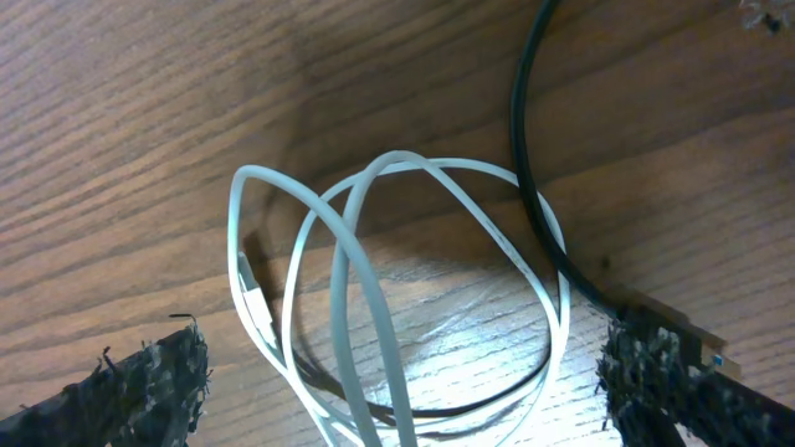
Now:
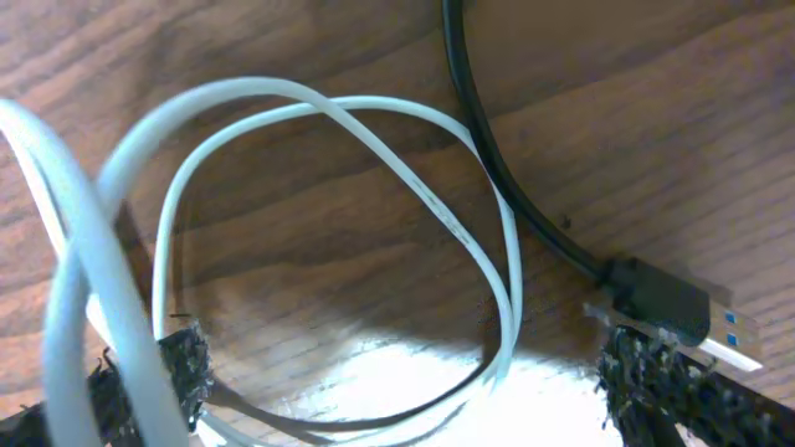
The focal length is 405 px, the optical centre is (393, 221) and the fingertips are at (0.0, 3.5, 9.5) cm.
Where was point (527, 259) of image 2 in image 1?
[571, 290]
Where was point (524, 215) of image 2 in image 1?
[560, 261]
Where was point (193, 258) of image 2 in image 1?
[311, 271]
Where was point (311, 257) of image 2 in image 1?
[403, 276]
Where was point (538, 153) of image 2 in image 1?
[585, 208]
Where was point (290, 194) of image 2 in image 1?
[391, 227]
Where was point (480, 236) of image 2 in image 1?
[536, 269]
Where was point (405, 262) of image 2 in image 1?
[476, 285]
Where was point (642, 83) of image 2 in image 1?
[668, 159]
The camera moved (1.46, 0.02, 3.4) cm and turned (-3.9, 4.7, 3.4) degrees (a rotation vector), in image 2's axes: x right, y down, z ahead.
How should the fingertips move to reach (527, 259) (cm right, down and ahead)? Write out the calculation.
Same point in image 1: (571, 290)
Lens distortion: small
Corrected for the turn = (571, 290) rotated by (3.9, -4.7, -3.4) degrees = (534, 251)
Shift in y = 251 − 259 = -8 px, too small to triangulate
Estimated depth ≈ 10.1 cm
Right of the camera = (x − centre x) × depth / focal length = (527 − 393) × 10.1 / 405 = 3.3 cm
Down from the camera = (y − centre y) × depth / focal length = (259 − 221) × 10.1 / 405 = 0.9 cm
From the fingertips = (right, down, depth) − fingertips = (3.3, 0.9, 10.1) − (0.0, 3.5, 9.5) = (3.3, -2.6, 0.6) cm
Between the fingers? no
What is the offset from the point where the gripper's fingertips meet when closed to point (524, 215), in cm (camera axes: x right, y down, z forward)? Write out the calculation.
Same point in image 1: (560, 261)
Lens distortion: small
Corrected for the turn = (560, 261) rotated by (3.9, -4.7, -3.4) degrees = (523, 224)
Shift in y = 224 − 215 = 9 px, too small to triangulate
Estimated depth ≈ 9.8 cm
Right of the camera = (x − centre x) × depth / focal length = (524 − 393) × 9.8 / 405 = 3.2 cm
Down from the camera = (y − centre y) × depth / focal length = (215 − 221) × 9.8 / 405 = -0.1 cm
From the fingertips = (right, down, depth) − fingertips = (3.2, -0.1, 9.8) − (0.0, 3.5, 9.5) = (3.2, -3.6, 0.3) cm
Between the fingers? no
